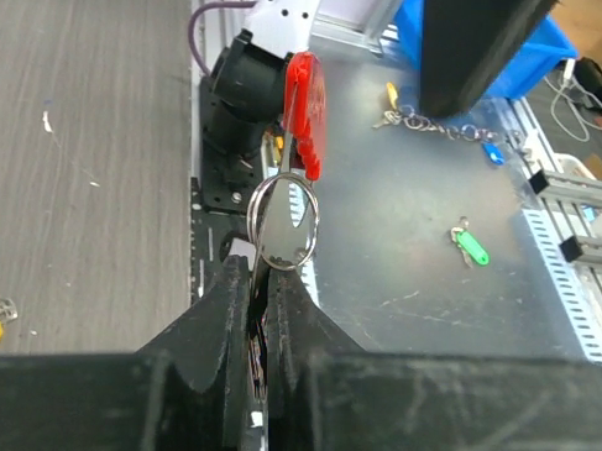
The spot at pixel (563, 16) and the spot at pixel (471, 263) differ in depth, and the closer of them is the spot at pixel (471, 263).
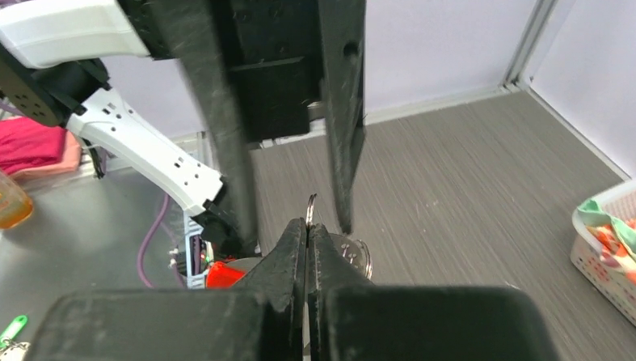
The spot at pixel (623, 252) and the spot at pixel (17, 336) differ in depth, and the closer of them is the spot at pixel (623, 252).
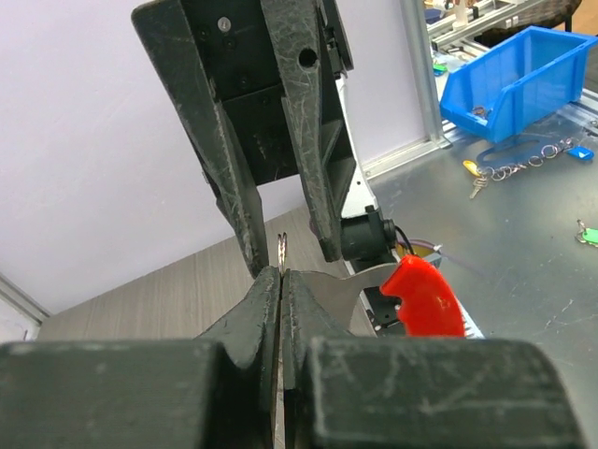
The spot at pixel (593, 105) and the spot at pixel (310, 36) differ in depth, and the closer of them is the spot at pixel (310, 36).
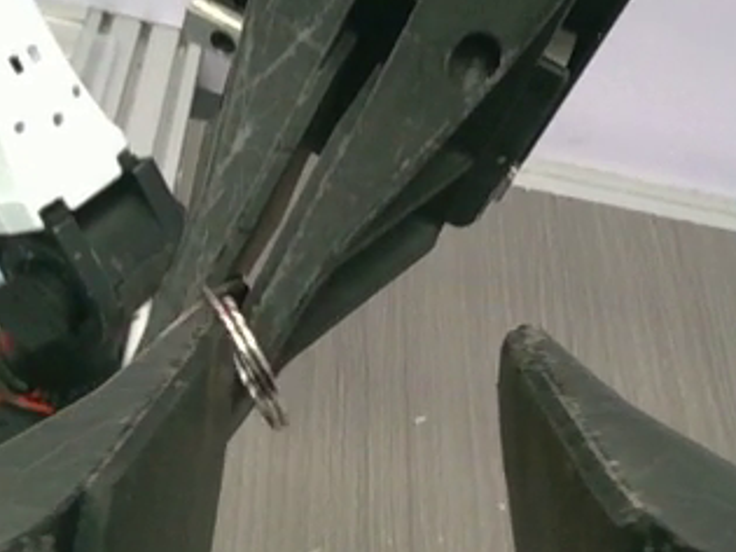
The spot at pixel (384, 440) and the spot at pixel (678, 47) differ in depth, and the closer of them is the spot at pixel (384, 440).
